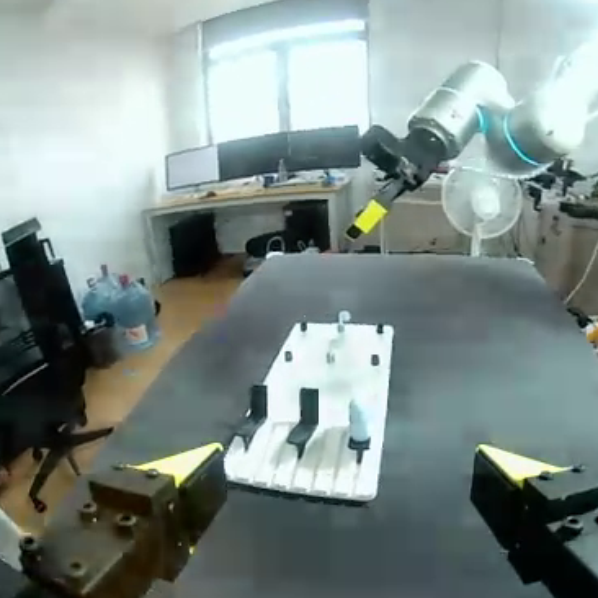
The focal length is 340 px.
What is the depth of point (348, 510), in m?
0.277
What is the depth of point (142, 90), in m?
2.065
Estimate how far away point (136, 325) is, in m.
1.820
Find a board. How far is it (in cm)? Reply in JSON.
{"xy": [329, 370], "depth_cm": 44.8}
